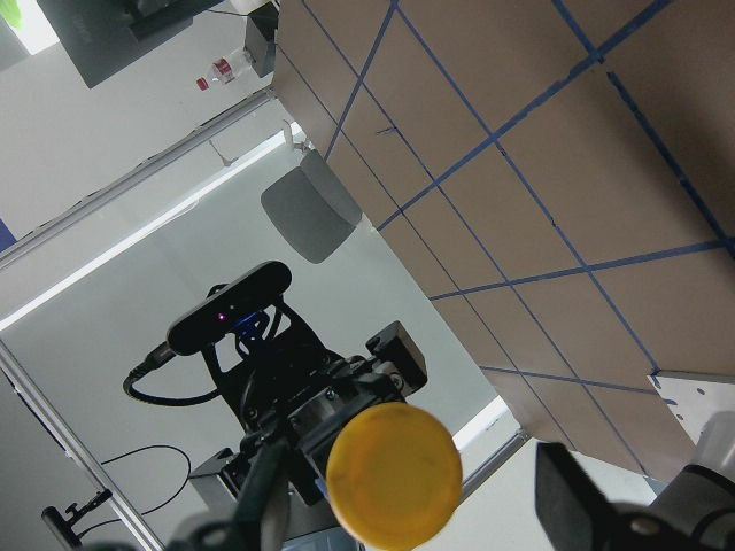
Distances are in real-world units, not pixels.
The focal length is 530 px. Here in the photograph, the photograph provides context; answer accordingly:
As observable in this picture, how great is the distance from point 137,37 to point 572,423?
129.7 centimetres

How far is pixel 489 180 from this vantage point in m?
0.861

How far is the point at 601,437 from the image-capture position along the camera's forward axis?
1.140 meters

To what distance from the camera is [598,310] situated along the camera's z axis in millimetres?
838

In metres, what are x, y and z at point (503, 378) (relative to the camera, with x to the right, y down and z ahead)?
(0.343, 0.282, 1.408)

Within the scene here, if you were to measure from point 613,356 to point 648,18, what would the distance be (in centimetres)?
57.5

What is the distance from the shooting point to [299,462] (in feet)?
0.755

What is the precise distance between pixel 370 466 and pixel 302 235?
208.2cm

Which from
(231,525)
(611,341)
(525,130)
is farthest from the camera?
(611,341)

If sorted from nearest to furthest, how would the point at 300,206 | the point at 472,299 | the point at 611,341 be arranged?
the point at 611,341
the point at 472,299
the point at 300,206

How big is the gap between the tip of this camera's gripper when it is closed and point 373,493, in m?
0.015

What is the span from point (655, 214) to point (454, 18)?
0.350m

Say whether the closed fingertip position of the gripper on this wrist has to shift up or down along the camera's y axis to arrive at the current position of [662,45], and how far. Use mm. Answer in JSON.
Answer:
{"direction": "up", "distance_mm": 267}

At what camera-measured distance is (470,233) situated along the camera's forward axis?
1035mm

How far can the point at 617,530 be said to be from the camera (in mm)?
106

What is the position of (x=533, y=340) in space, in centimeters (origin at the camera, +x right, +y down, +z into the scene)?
(33.1, 14.2, 110.6)

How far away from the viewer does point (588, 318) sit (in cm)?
87.9

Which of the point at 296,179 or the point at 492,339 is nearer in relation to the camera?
the point at 492,339

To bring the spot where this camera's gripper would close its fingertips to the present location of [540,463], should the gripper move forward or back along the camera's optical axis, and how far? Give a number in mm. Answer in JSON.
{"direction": "back", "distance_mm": 22}

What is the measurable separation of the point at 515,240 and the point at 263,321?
65.9cm

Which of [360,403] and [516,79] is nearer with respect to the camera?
[360,403]

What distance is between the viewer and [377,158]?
1.168 meters

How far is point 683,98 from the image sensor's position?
49.6 centimetres

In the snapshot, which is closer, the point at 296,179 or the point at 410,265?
the point at 410,265

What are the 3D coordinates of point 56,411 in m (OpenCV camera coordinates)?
(-0.765, 0.337, 1.275)

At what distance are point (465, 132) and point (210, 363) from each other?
2.003ft

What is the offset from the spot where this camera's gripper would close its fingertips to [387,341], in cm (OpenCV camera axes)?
(-0.4, -2.6, 9.9)
